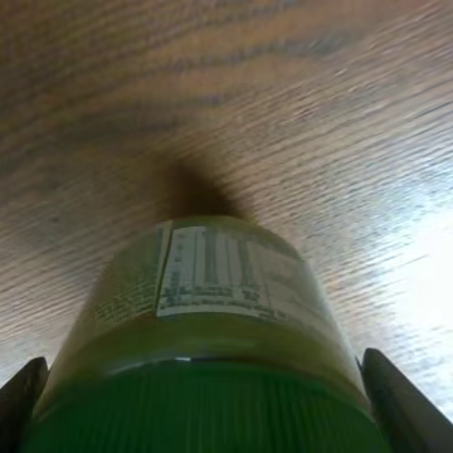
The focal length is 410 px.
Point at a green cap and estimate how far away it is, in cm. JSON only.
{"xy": [173, 407], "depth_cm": 5.6}
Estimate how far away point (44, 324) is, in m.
0.153
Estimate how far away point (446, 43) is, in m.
0.116
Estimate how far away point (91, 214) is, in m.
0.137
